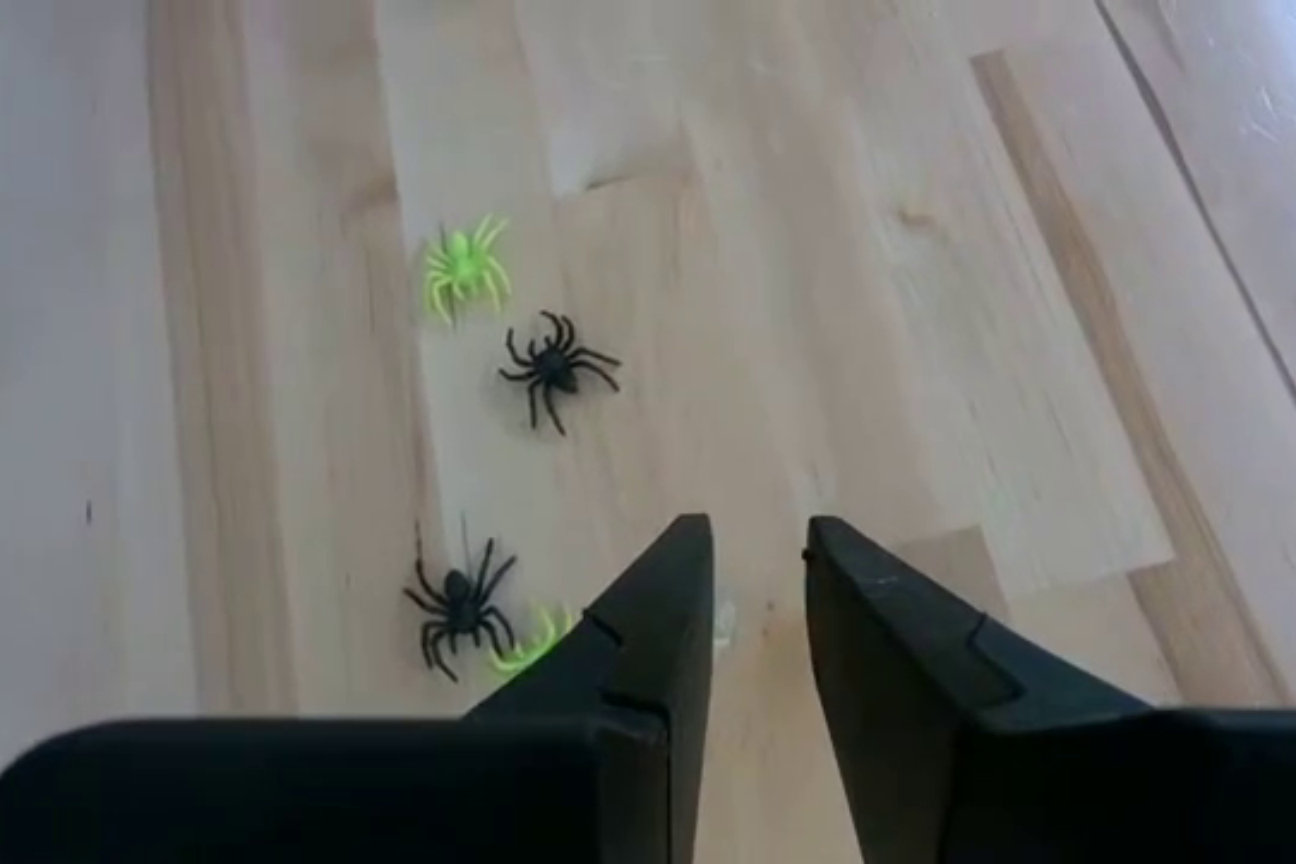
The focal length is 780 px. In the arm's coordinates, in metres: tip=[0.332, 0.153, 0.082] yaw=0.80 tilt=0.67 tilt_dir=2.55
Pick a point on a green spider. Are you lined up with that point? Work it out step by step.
Green spider: at (462, 272)
Going straight down, the gripper lands at: (791, 607)
Offset right in the picture: about -0.092 m
Offset up in the picture: about 0.095 m
Picture right, in the arm's axes = (cos(yaw), sin(yaw)) = (cos(0.80), sin(0.80)) = (0.697, 0.717)
Picture up, in the arm's axes = (-sin(yaw), cos(yaw)) = (-0.717, 0.697)
Move = offset right * picture right + offset up * picture up = -0.092 * (0.697, 0.717) + 0.095 * (-0.717, 0.697) = (-0.132, 0.000) m
Target = tip + move = (0.332, 0.153) + (-0.132, 0.000) = (0.200, 0.153) m
Distance to move = sqrt((-0.132)^2 + 0.000^2) = 0.132 m
Lined up (within 0.02 m)? 0.132 >= 0.02, so no
